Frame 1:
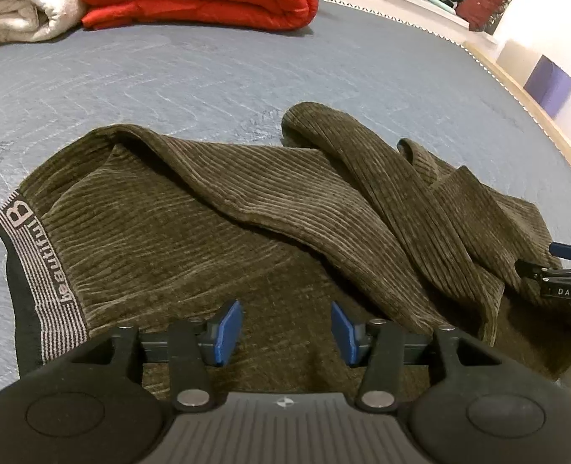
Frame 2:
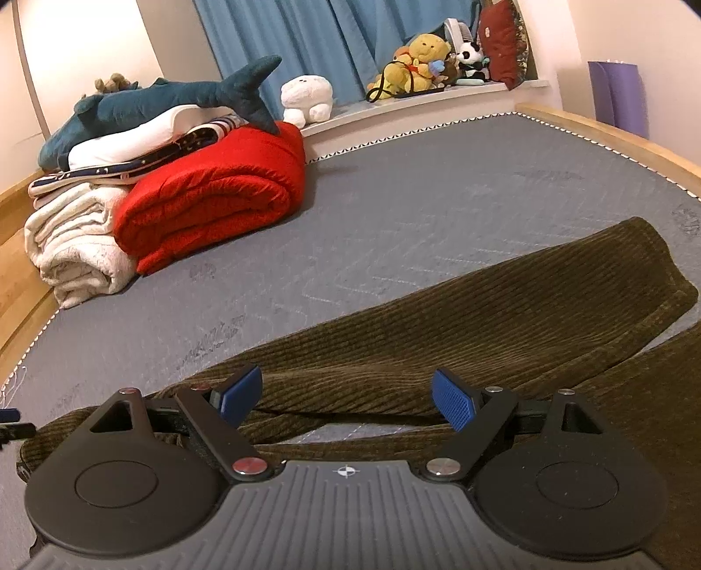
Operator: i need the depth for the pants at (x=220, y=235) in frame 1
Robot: About 26.4 cm
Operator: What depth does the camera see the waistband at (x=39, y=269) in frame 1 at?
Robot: About 19.6 cm
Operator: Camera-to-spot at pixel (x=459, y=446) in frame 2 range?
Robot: About 6.4 cm
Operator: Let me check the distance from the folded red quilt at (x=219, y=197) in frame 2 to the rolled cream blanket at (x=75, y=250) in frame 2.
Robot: About 58.3 cm
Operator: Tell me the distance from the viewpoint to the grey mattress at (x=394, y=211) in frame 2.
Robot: About 62.7 cm
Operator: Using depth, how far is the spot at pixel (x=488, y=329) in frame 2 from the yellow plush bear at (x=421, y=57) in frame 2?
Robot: About 130.4 cm
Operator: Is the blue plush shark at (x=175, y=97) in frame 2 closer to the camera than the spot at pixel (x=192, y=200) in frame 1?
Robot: No
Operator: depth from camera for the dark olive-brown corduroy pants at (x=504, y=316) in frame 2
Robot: About 28.1 cm
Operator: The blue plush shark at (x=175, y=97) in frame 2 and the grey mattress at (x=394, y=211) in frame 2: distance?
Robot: About 76.5 cm
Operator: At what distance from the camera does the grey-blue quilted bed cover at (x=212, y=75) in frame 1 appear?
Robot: About 45.6 cm
